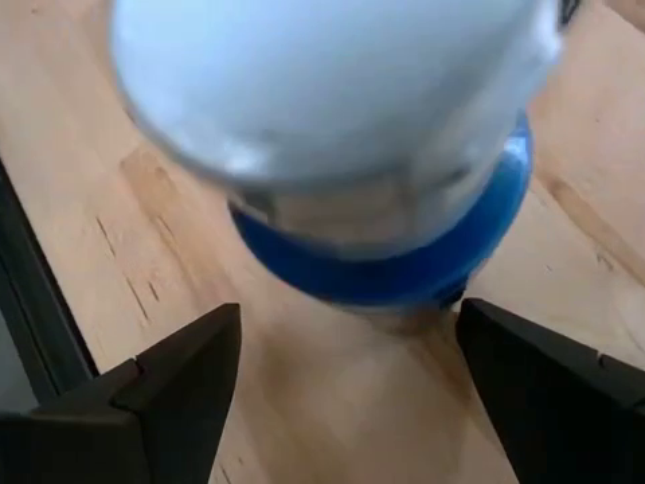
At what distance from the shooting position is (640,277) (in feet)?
0.290

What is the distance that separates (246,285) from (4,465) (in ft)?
0.239

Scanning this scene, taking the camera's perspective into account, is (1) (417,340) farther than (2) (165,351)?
Yes

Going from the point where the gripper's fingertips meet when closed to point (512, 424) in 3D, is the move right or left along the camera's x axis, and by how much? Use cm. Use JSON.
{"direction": "right", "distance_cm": 2.7}

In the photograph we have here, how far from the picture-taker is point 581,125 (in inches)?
3.83

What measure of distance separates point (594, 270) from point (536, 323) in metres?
0.016

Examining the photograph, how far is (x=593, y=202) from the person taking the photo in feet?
0.306

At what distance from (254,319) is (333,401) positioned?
2.7 centimetres

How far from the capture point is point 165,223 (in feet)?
0.379

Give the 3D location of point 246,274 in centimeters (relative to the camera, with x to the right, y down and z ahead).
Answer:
(-1.9, 0.8, 10.8)

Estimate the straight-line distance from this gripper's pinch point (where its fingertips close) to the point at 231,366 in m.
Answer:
0.034

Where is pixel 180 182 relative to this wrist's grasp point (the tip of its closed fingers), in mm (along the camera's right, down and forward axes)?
(-48, -35, 8)

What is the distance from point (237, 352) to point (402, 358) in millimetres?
37

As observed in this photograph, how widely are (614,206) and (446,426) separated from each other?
0.059m

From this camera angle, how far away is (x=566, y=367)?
70mm

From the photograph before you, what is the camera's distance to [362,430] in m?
0.096

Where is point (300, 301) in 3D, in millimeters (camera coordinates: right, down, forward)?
(-5, 14, 104)

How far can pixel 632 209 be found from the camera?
91mm

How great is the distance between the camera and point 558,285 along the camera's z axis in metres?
0.091

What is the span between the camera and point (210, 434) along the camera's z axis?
8.3cm

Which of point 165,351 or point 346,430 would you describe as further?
point 346,430

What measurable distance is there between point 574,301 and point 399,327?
0.037 metres

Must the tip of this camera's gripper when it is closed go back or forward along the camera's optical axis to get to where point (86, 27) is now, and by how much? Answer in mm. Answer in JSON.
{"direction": "forward", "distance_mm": 25}

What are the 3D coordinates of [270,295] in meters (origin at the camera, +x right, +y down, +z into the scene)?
(-0.013, 0.013, 0.106)
